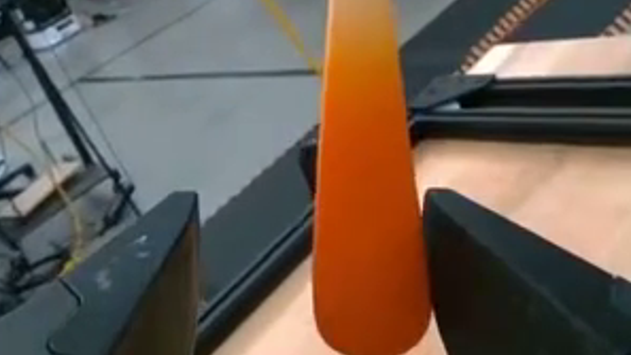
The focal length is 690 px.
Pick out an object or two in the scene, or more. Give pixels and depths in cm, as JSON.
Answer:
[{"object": "orange handle", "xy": [374, 228], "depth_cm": 10.2}]

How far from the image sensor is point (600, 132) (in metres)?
0.520

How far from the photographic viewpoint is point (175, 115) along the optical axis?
11.606 ft

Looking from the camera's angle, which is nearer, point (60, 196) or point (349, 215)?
point (349, 215)

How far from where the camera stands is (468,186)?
0.539m

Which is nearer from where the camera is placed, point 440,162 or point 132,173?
point 440,162

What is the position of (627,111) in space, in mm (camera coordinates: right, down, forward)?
(224, -49, 521)

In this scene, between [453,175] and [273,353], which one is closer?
[273,353]

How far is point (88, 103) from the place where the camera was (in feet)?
14.222

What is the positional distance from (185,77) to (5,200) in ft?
5.143

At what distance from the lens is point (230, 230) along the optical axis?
2234 millimetres

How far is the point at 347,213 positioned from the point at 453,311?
2.0cm

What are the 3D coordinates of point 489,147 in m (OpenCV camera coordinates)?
(0.139, -0.025, 0.575)

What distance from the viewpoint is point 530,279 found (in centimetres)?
7.7

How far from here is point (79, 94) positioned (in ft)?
14.777

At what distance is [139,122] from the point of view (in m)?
3.650

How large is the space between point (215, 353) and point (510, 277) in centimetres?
42.7

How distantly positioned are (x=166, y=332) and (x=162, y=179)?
286.0 centimetres
